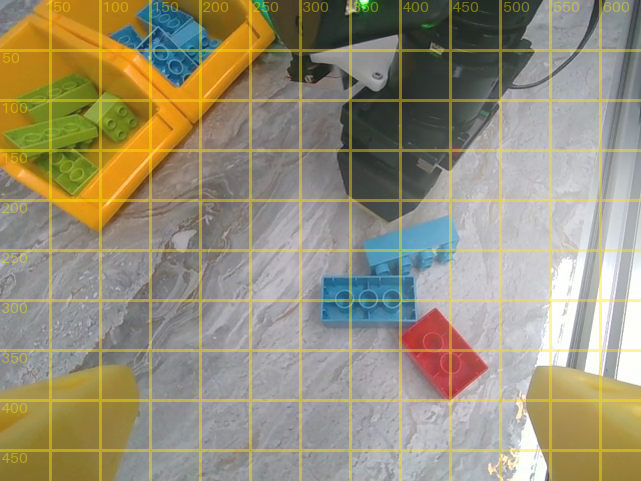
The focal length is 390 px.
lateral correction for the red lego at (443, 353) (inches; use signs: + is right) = 2.8
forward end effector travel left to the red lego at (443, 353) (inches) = 4.9
